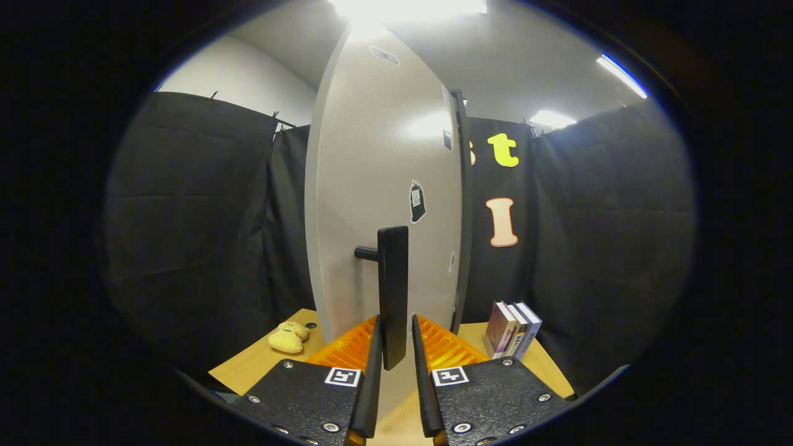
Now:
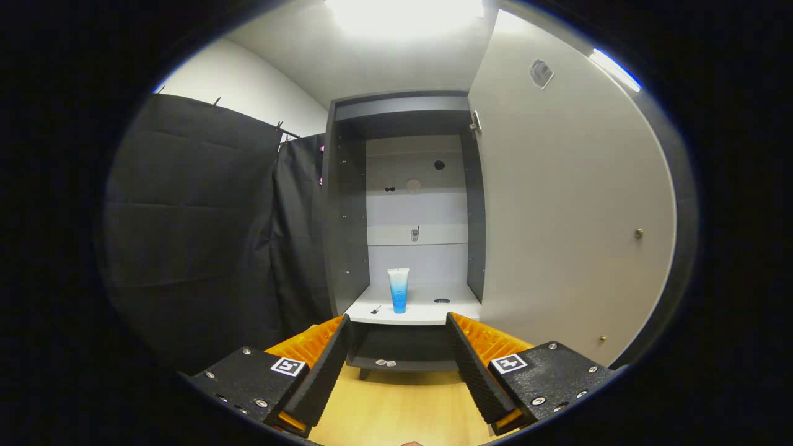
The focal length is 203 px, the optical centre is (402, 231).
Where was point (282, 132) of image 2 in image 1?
[278, 122]
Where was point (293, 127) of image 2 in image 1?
[289, 117]
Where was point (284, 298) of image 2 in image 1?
[275, 282]
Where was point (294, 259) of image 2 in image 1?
[285, 245]
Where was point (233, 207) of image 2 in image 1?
[229, 195]
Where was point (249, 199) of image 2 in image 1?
[244, 187]
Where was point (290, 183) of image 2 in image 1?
[284, 172]
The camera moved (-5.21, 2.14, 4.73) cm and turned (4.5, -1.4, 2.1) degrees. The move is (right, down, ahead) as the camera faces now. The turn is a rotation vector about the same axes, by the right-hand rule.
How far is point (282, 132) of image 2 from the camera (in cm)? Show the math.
In image 1: (278, 122)
Lens distortion: too large to triangulate
Depth ≈ 119.2 cm
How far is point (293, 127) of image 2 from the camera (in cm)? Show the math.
In image 1: (289, 117)
Lens distortion: too large to triangulate
Depth ≈ 146.4 cm
